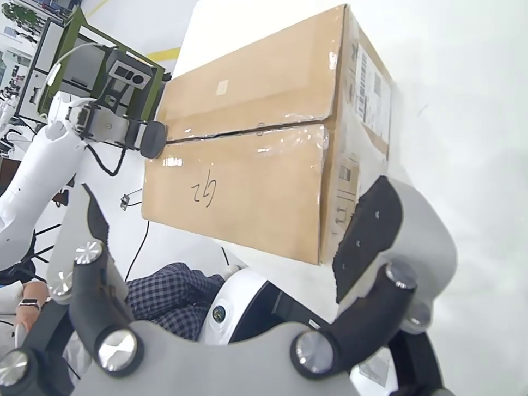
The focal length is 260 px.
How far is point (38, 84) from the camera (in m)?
1.67
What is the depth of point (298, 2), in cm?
50.2
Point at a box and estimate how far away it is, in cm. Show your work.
Pixel: (278, 131)
Edges: (246, 246), (300, 22)
Size in pixels = sqrt((300 - 246)^2 + (246 - 22)^2) = 230 px
True size: about 24.4 cm
Distance = focal length * true size / size in pixels = 260 * 24.4 / 230 = 27.6 cm
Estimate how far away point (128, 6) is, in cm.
315.7
